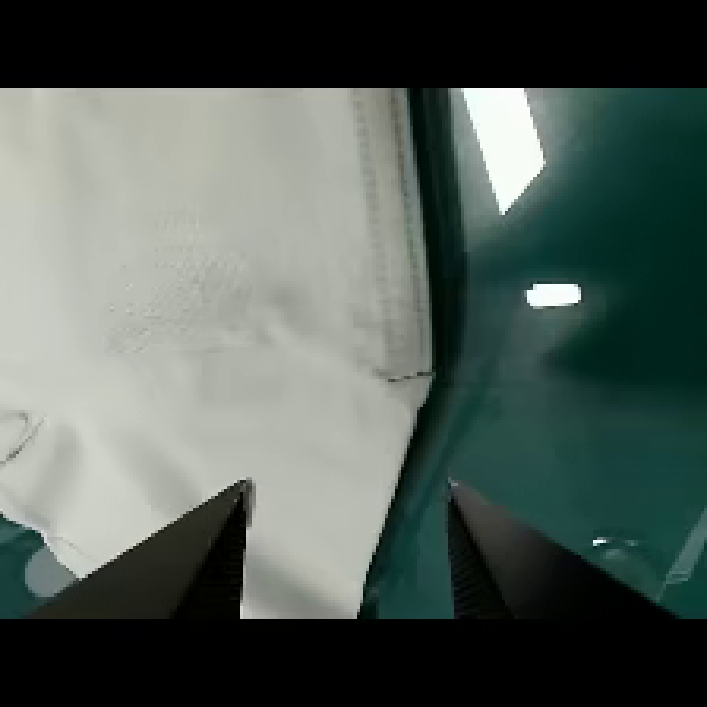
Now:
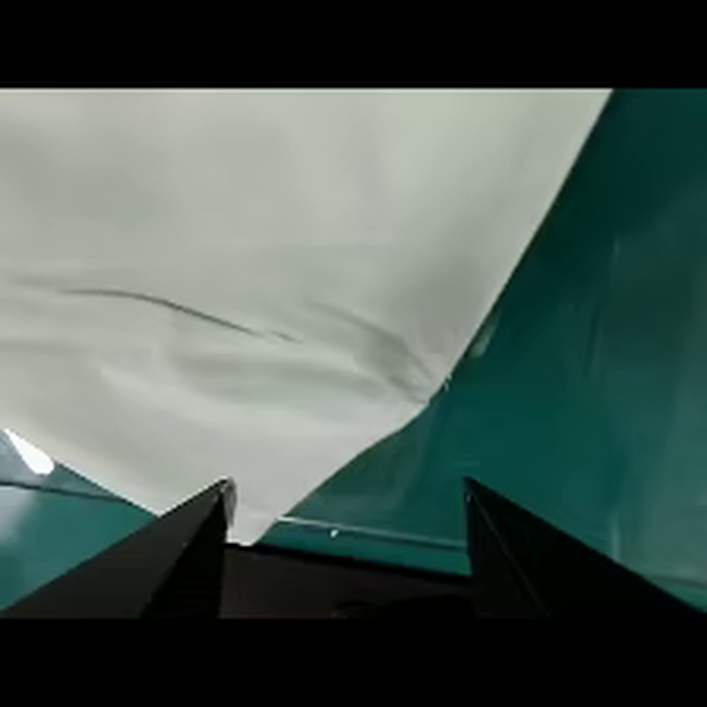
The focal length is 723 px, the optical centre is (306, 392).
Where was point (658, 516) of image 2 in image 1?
out of view
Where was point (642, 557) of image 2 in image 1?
out of view
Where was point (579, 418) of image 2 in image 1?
out of view
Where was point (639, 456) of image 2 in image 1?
out of view
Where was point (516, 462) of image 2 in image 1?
out of view
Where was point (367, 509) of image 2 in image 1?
out of view
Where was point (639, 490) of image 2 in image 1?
out of view
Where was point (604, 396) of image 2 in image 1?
out of view
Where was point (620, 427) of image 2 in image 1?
out of view
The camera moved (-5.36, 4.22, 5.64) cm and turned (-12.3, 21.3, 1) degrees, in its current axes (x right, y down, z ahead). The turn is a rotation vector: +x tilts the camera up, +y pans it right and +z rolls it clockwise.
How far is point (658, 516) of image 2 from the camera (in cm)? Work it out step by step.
In image 1: out of view, so can't triangulate
Depth ≈ 23.0 cm
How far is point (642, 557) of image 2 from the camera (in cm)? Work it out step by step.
In image 1: out of view, so can't triangulate
Depth ≈ 24.4 cm
